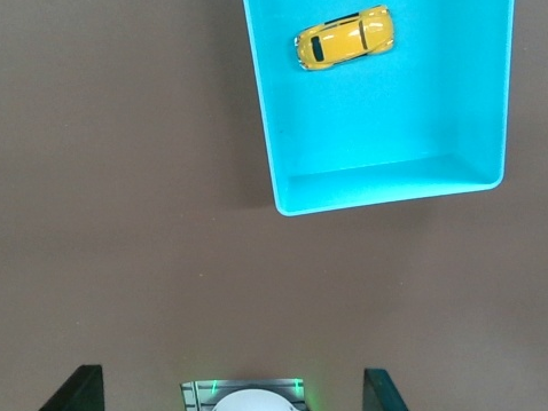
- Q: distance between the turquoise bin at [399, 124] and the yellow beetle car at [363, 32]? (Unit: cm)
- Around 12 centimetres, point to point.
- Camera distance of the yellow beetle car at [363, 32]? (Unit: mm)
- It's 470 millimetres away.
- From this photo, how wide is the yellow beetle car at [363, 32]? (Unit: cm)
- About 4 centimetres.
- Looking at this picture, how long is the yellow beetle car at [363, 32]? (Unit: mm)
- Somewhere around 106 millimetres.
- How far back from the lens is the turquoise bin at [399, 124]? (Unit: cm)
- The turquoise bin at [399, 124] sits about 54 centimetres away.
